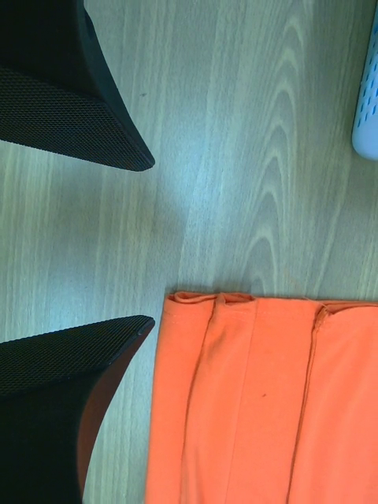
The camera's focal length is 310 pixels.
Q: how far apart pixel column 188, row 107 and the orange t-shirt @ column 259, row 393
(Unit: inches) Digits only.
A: 9.6
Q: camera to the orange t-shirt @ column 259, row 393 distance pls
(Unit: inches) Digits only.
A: 10.5
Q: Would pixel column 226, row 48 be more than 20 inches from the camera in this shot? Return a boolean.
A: False
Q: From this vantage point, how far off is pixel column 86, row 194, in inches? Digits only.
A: 9.5
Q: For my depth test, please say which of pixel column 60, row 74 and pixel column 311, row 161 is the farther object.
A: pixel column 311, row 161
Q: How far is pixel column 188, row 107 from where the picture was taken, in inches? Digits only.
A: 9.2
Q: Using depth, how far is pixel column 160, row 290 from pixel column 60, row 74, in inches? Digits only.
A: 7.7
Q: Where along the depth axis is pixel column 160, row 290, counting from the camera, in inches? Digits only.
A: 10.0
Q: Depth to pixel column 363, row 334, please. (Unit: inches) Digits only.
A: 10.3
